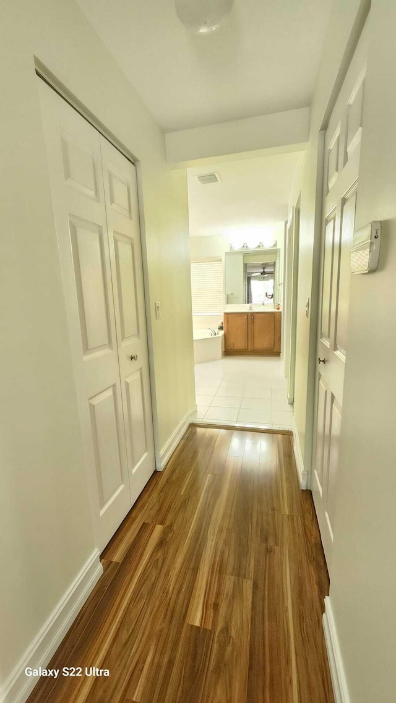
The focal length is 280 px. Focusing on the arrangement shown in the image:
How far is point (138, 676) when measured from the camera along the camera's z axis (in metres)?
0.97

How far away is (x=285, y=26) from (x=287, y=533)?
7.95 ft

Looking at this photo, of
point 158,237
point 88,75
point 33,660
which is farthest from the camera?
point 158,237

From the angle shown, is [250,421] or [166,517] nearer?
[166,517]

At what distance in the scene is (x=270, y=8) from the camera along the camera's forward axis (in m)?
1.18

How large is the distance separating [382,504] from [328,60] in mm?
1737

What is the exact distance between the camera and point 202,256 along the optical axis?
5852 mm

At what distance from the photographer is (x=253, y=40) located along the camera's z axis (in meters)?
1.32

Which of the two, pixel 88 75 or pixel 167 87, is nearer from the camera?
pixel 88 75

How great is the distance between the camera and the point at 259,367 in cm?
474

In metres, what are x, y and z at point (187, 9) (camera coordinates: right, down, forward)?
(-0.04, -1.30, 1.08)

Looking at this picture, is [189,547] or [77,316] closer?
[77,316]

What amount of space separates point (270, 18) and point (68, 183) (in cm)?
113

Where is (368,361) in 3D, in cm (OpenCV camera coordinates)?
(43, 3, 72)

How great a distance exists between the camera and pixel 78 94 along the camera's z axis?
1.15m

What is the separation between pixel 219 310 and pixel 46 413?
5231mm

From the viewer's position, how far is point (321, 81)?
1401 millimetres

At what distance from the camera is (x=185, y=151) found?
2012 millimetres

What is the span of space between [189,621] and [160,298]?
1.75 m

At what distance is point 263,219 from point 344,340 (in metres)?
4.01

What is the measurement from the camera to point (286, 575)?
4.23ft

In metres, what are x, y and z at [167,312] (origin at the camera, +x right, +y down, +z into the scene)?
(-0.23, -0.30, 2.21)

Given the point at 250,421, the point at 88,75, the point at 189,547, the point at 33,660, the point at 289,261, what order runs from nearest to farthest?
the point at 33,660, the point at 88,75, the point at 189,547, the point at 250,421, the point at 289,261
